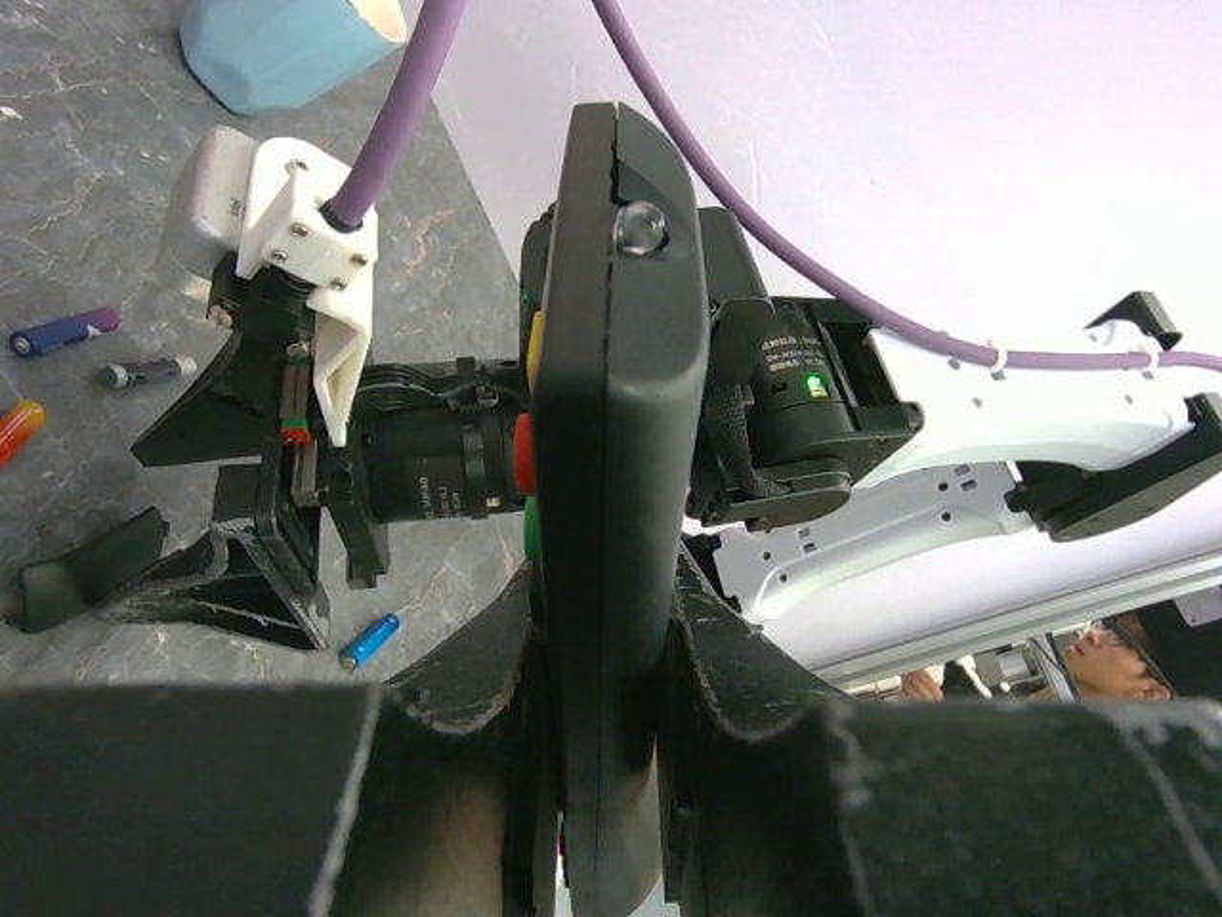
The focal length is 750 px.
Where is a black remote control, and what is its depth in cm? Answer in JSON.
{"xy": [611, 440], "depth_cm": 6.0}
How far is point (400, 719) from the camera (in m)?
0.035
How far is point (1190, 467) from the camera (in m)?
0.356
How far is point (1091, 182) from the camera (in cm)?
70.4
